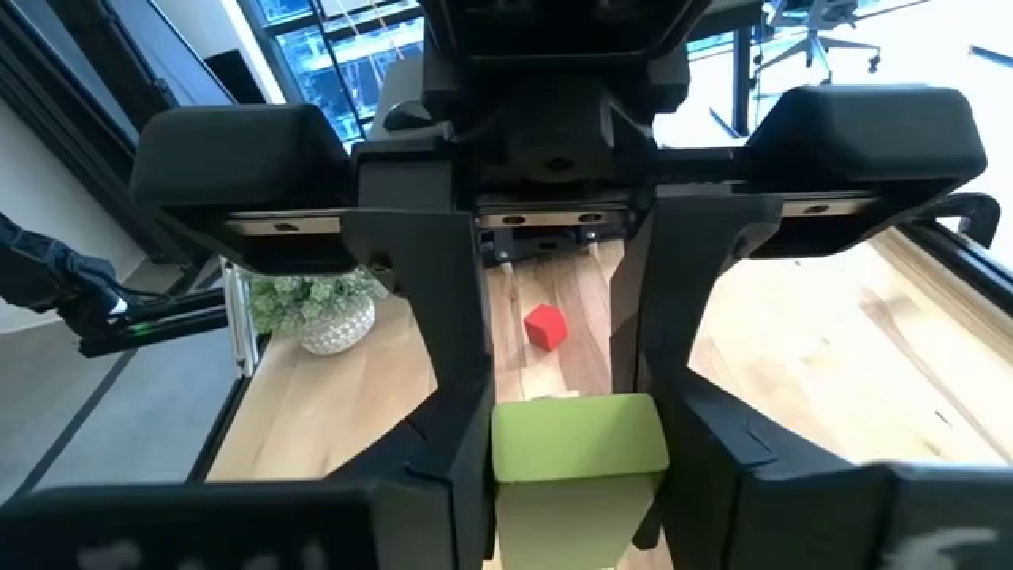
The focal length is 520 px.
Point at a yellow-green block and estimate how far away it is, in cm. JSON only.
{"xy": [578, 445], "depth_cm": 8.6}
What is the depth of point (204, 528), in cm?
3.6
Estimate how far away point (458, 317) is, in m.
0.130
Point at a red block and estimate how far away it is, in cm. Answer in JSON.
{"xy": [543, 322], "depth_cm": 51.6}
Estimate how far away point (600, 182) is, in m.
0.135
